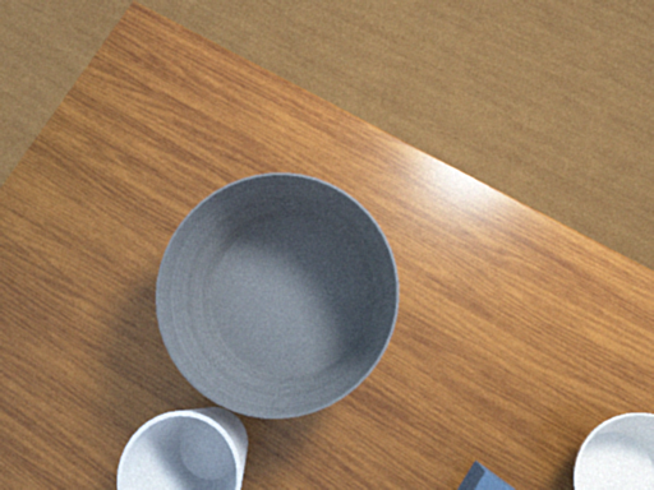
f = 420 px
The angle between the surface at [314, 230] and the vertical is 89 degrees.
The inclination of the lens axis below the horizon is 80 degrees.
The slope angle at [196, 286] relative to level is 76 degrees.
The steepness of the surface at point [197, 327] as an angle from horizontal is 76 degrees.
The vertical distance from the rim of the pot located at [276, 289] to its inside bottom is 3.1 inches.
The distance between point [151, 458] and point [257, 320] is 5.4 inches.
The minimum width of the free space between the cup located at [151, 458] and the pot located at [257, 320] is 0.5 inches.
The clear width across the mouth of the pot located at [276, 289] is 7.1 inches.
